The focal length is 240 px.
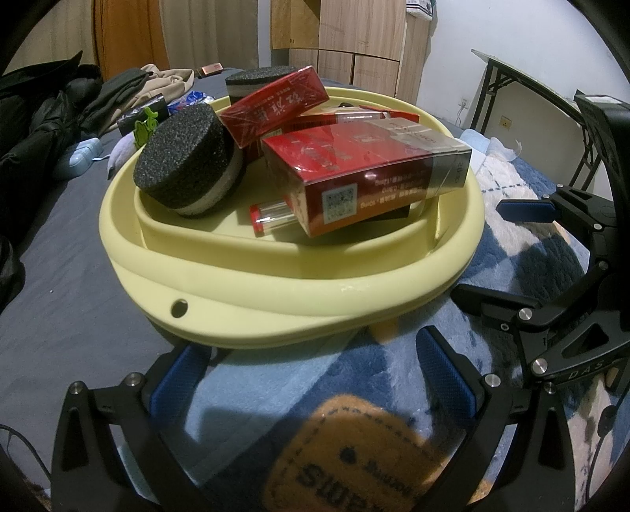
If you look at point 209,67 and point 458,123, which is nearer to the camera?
point 209,67

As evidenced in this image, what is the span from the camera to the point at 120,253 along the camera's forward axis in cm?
8.8

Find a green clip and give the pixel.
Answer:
(146,124)

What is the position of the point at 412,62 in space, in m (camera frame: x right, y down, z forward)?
(0.712, -1.397, 1.203)

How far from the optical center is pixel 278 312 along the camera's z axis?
0.07 metres

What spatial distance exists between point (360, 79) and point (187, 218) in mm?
1851

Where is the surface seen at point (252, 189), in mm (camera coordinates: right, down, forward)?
(-40, -46, 156)

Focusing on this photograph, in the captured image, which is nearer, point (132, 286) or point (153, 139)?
point (132, 286)

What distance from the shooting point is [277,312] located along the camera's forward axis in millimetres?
74

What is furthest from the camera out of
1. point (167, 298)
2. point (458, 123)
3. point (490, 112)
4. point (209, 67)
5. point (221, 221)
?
point (458, 123)

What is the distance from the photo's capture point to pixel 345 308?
0.243 ft

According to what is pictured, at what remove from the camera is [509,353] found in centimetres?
9.2

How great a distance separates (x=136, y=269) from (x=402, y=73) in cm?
183.5

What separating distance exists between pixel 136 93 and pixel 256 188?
14.89 inches

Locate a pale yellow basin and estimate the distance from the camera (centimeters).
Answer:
[252, 299], 7.4 centimeters

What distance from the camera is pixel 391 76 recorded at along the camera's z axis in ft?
4.11

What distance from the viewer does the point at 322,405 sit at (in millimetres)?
88

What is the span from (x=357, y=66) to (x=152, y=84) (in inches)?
64.09

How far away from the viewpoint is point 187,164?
0.11 metres

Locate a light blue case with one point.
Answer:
(81, 156)
